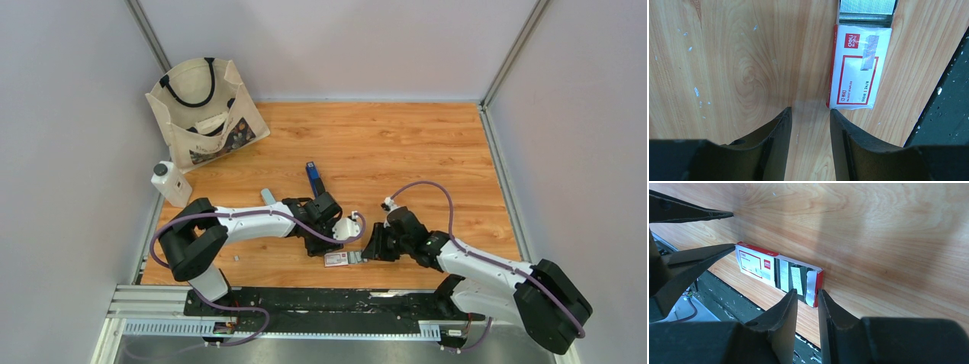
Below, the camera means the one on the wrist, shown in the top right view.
the box @ (855, 72) distance (gripper tips) (centimeters):
5
